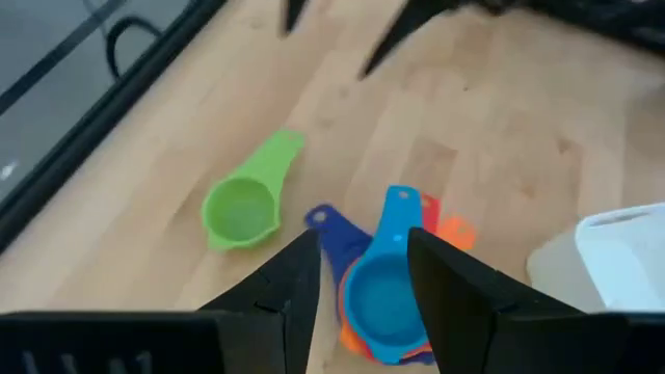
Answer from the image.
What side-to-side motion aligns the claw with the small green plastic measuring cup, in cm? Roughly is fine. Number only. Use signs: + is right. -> -10
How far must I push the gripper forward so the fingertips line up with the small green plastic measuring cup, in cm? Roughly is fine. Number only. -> 20
